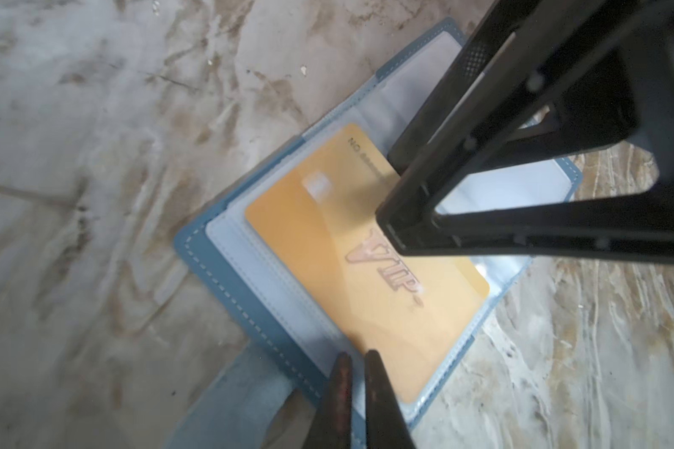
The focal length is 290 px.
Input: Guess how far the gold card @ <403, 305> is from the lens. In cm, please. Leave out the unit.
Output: 10.4
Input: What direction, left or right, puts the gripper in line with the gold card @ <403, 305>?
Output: right
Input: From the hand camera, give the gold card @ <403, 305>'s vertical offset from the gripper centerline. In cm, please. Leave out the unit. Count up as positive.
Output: 1.2
